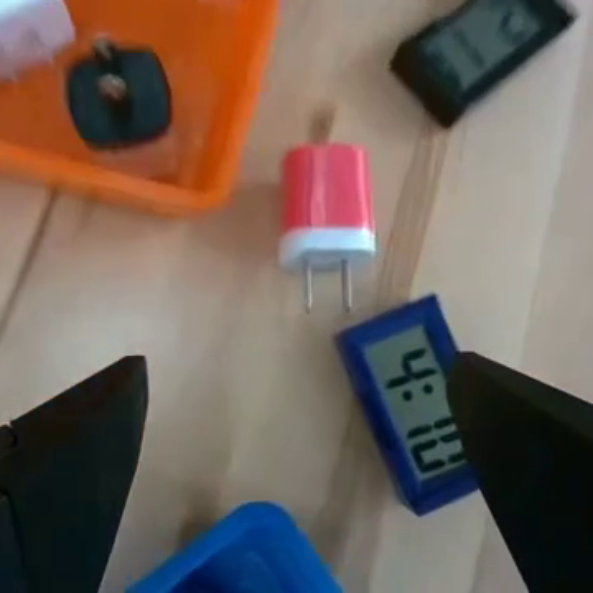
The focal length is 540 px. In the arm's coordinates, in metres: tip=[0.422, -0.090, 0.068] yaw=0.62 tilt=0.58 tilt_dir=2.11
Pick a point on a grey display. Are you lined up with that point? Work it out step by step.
Grey display: pixel (415, 401)
Going straight down, the gripper lands at: (278, 394)
Offset right in the image ≈ 0.046 m
Offset up in the image ≈ -0.003 m
Image right, in the arm's axes = (cos(yaw), sin(yaw)) = (cos(0.62), sin(0.62)) = (0.814, 0.581)
Image up, in the arm's axes = (-sin(yaw), cos(yaw)) = (-0.581, 0.814)
Move = offset right × image right + offset up × image up = 0.046 × (0.814, 0.581) + (-0.003) × (-0.581, 0.814) = (0.039, 0.024) m
New position = tip + move = (0.422, -0.090) + (0.039, 0.024) = (0.461, -0.066) m
Length of the move = √(0.039² + 0.024²) = 0.046 m
Lined up (within 0.02 m)? 0.046 ≥ 0.02, so no
